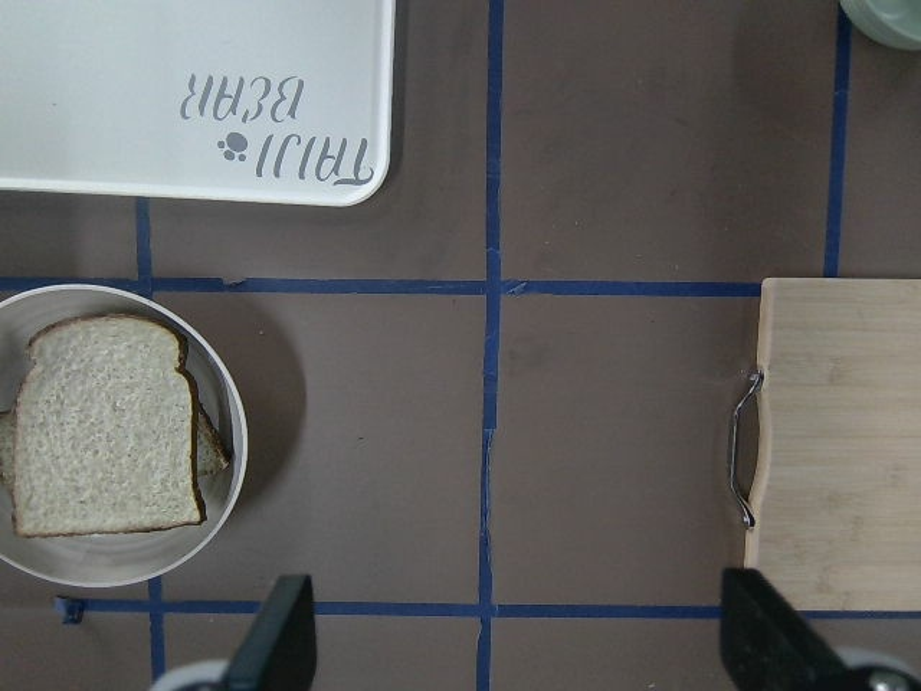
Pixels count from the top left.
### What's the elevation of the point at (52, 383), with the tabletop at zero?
Its height is 5.1 cm.

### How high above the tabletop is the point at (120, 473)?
Its height is 4.7 cm.

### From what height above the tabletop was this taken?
The camera is at 47.0 cm.

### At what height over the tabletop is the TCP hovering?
The drop is 31.7 cm.

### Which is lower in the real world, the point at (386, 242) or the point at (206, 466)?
The point at (386, 242) is lower.

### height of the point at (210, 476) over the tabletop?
It's 2.0 cm up.

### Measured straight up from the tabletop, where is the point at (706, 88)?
Its height is 0.0 cm.

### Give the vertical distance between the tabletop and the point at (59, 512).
It's 5.2 cm up.

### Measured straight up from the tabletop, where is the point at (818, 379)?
Its height is 1.5 cm.

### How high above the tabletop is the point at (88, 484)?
It's 5.0 cm up.

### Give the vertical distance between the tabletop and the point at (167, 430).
Its height is 4.3 cm.

